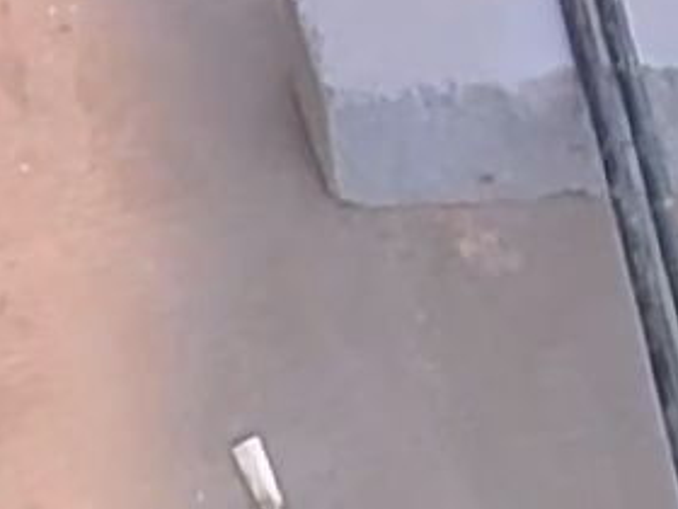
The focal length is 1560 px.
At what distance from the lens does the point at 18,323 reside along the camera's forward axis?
1.901 ft

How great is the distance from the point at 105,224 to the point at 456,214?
134mm

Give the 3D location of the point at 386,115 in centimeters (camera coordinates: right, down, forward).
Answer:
(1.6, -4.9, 54.2)

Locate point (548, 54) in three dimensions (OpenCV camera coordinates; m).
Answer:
(0.073, -0.069, 0.538)

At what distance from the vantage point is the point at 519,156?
576 millimetres

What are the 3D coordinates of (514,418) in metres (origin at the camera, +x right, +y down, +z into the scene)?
(0.062, 0.057, 0.556)

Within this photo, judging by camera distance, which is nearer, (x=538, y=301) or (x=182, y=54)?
(x=538, y=301)

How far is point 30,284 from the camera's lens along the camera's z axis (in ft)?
1.924

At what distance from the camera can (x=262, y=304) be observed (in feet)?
1.901

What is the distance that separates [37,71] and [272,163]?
4.26 inches

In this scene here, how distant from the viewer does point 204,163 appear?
61.1 centimetres

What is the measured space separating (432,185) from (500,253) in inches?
1.46

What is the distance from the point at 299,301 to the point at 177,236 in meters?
0.055

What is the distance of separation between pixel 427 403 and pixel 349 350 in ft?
0.113

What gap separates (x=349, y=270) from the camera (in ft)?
1.919

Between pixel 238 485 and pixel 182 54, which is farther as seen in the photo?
pixel 182 54

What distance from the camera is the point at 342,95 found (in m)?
0.535

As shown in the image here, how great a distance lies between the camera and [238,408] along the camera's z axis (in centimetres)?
56.0

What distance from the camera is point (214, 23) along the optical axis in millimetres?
648

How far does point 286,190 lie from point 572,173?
4.32 inches
